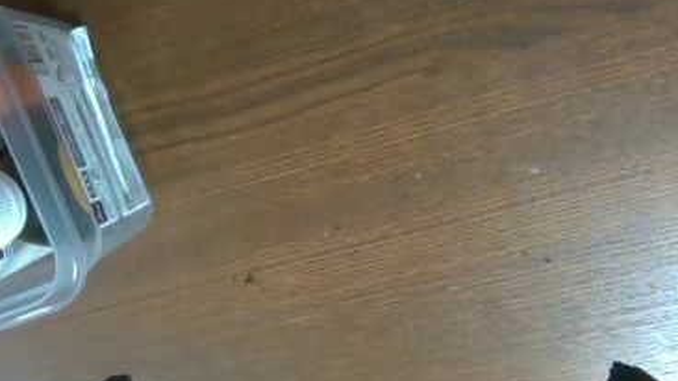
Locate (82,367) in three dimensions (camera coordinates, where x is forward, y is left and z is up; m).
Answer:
(0.342, 0.145, -0.100)

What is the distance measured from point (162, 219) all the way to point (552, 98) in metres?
0.207

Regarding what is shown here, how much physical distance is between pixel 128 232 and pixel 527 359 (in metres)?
0.210

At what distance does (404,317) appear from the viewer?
0.313 m

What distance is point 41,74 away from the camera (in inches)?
9.76

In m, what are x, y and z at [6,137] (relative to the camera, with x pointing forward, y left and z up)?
(0.216, 0.119, 0.019)

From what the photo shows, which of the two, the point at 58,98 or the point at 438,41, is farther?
the point at 438,41

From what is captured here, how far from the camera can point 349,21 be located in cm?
28.9

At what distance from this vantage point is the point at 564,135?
0.287 m

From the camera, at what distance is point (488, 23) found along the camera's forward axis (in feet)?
0.924

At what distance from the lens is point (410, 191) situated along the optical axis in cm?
30.1

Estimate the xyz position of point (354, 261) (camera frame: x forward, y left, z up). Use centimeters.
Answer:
(31.1, -0.8, -3.7)

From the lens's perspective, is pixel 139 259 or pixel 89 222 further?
pixel 139 259

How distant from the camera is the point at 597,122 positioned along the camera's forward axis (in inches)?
11.16

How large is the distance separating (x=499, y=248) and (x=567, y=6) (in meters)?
0.120

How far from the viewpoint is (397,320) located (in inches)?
12.36

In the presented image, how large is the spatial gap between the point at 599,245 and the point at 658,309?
0.045 meters

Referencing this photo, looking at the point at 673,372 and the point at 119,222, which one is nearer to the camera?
the point at 119,222

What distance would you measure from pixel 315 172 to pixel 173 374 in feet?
0.463

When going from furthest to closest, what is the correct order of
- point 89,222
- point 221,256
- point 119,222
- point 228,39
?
point 221,256
point 228,39
point 119,222
point 89,222

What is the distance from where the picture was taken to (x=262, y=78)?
300 mm

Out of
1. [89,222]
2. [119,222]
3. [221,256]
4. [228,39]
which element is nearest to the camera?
[89,222]

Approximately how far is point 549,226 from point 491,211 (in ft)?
0.095
